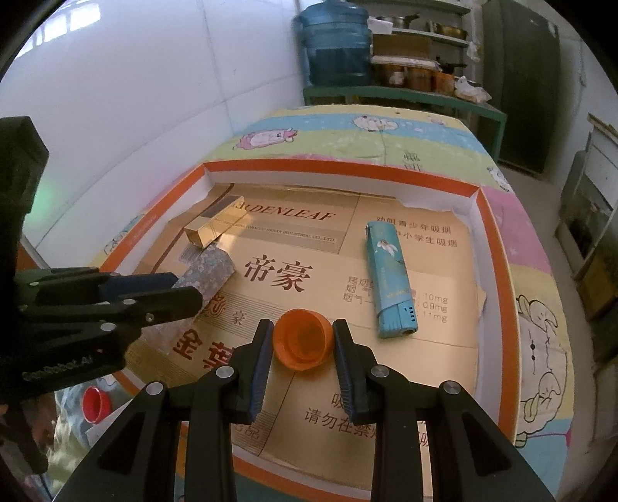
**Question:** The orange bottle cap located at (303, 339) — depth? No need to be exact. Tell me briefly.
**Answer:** The depth is 113 mm.

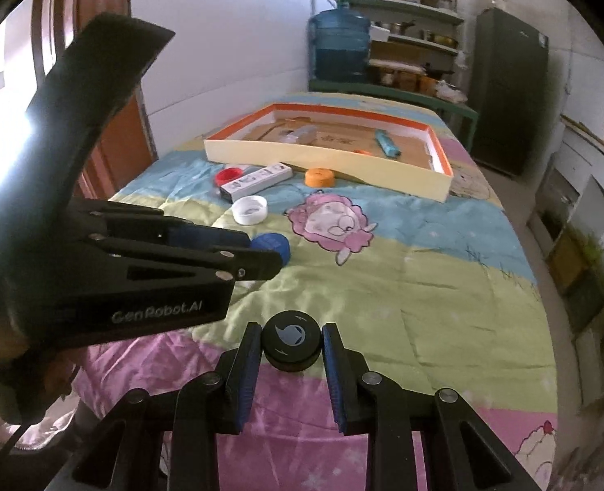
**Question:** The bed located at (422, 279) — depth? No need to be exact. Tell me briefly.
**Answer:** The depth is 168 mm.

